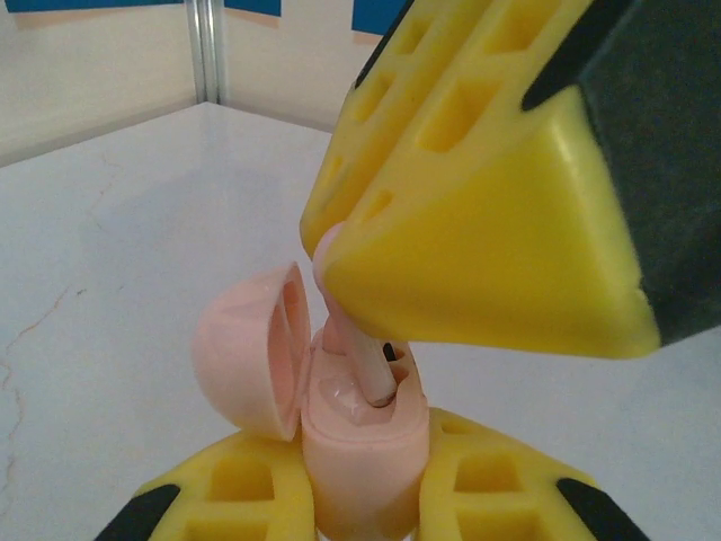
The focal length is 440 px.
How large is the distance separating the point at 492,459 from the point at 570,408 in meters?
0.238

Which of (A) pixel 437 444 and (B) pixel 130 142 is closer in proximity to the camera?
(A) pixel 437 444

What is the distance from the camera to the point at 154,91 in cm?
63.1

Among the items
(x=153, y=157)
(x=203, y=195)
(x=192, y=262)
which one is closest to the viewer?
(x=192, y=262)

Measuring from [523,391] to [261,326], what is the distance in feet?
0.837

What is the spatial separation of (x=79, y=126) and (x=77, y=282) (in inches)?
12.73

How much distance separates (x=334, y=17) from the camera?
601 mm

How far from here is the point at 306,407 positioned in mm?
69

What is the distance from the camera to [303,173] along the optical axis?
508 mm

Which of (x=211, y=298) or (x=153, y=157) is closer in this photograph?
(x=211, y=298)

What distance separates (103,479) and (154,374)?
0.210 ft

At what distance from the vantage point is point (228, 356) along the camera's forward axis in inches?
2.45

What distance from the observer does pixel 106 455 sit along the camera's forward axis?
0.714 feet

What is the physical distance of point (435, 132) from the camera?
56 mm

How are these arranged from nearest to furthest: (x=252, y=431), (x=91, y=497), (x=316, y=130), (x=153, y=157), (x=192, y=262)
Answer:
(x=252, y=431), (x=91, y=497), (x=192, y=262), (x=153, y=157), (x=316, y=130)

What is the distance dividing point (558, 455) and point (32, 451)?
0.896 ft

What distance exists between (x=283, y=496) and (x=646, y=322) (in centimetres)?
5.1

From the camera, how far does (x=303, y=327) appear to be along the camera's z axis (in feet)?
0.290

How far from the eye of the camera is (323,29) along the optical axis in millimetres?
614

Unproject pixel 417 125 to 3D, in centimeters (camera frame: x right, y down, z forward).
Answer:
(0.7, -1.9, 5.8)

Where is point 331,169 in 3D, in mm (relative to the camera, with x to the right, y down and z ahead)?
(-5, -17, 79)

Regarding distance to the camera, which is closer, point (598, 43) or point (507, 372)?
point (598, 43)

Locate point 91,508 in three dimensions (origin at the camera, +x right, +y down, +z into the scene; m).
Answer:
(-0.121, 0.108, 0.197)
